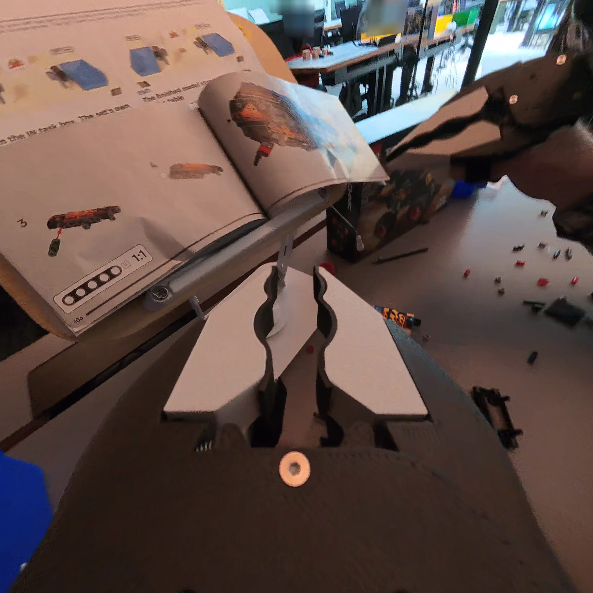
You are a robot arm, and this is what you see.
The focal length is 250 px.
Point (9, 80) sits 18.7 cm from the camera.
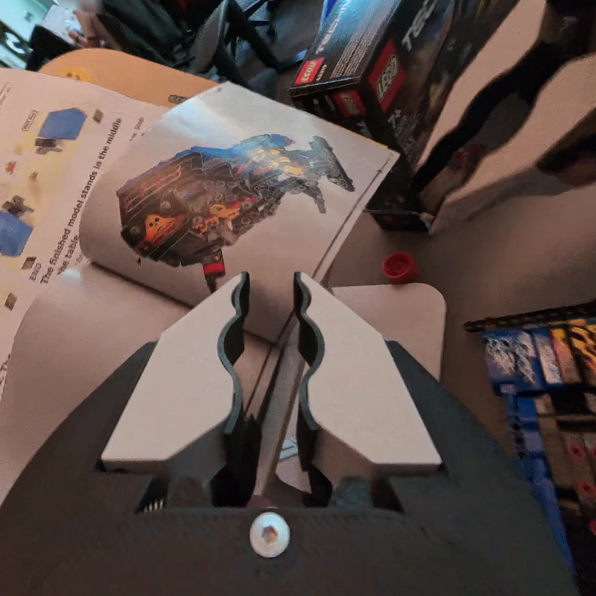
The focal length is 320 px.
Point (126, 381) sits 7.7 cm from the camera.
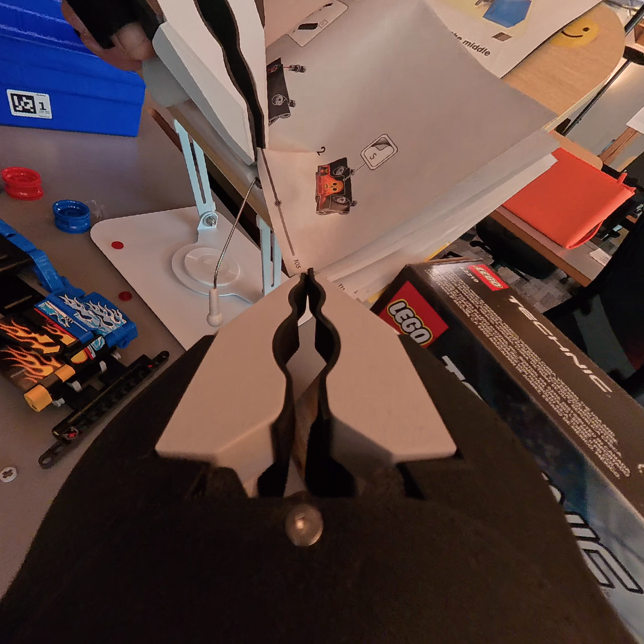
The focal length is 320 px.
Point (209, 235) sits 38.7 cm from the camera.
